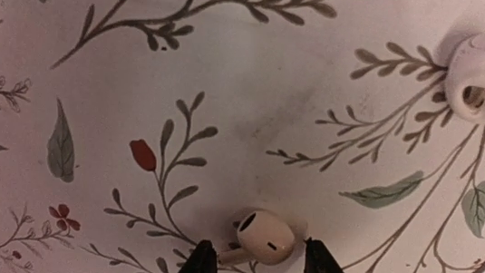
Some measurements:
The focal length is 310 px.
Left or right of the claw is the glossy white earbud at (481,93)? Hmm, right.
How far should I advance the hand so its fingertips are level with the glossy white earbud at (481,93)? The glossy white earbud at (481,93) is 6 mm ahead.
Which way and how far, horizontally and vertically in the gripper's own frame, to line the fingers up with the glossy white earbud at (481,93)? The in-plane displacement from the gripper axis to the glossy white earbud at (481,93) amounts to 64 mm to the right and 56 mm up.
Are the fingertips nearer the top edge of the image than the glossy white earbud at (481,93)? No.
